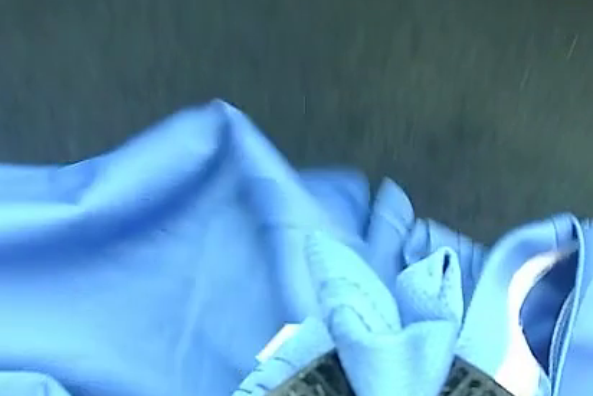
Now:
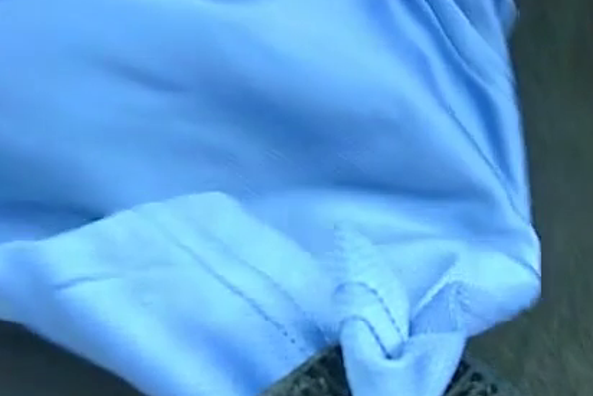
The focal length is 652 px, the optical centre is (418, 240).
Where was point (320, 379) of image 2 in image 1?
on the gripper
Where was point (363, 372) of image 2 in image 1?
moved
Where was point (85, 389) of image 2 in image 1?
out of view
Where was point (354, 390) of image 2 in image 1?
moved
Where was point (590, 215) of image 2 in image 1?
out of view
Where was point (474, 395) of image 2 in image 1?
on the gripper
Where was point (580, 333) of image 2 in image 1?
out of view
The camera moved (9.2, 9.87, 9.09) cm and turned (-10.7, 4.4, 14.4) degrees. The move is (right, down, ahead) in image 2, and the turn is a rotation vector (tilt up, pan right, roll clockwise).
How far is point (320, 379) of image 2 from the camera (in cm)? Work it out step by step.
In image 1: it moves with the camera, so can't triangulate
Estimated depth ≈ 11.0 cm
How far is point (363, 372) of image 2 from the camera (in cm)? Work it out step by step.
In image 1: it moved, so can't triangulate
Estimated depth ≈ 11.1 cm
